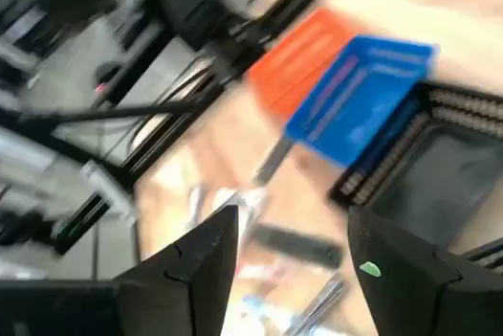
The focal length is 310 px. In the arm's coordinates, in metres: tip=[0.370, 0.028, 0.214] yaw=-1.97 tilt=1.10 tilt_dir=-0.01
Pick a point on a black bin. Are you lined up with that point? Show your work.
Black bin: at (437, 155)
Going straight down, the gripper lands at: (440, 313)
Gap right in the image: about 0.040 m
Gap up in the image: about 0.142 m
Image right, in the arm's axes = (cos(yaw), sin(yaw)) = (cos(-1.97), sin(-1.97)) = (-0.389, -0.921)
Image up, in the arm's axes = (-sin(yaw), cos(yaw)) = (0.921, -0.389)
Move = gap right * image right + gap up * image up = 0.040 * (-0.389, -0.921) + 0.142 * (0.921, -0.389) = (0.115, -0.092) m
Target = tip + move = (0.370, 0.028) + (0.115, -0.092) = (0.485, -0.064) m
Distance to move = sqrt(0.115^2 + (-0.092)^2) = 0.147 m
Lined up (within 0.02 m)? 0.147 >= 0.02, so no
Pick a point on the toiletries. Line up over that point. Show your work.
Toiletries: at (273, 230)
Going straight down, the gripper lands at: (440, 313)
Gap right in the image: about -0.164 m
Gap up in the image: about 0.114 m
Image right, in the arm's axes = (cos(yaw), sin(yaw)) = (cos(-1.97), sin(-1.97)) = (-0.389, -0.921)
Image up, in the arm's axes = (-sin(yaw), cos(yaw)) = (0.921, -0.389)
Move = gap right * image right + gap up * image up = -0.164 * (-0.389, -0.921) + 0.114 * (0.921, -0.389) = (0.169, 0.107) m
Target = tip + move = (0.370, 0.028) + (0.169, 0.107) = (0.539, 0.135) m
Distance to move = sqrt(0.169^2 + 0.107^2) = 0.200 m
Lined up before the move (within 0.02 m)? 0.200 >= 0.02, so no
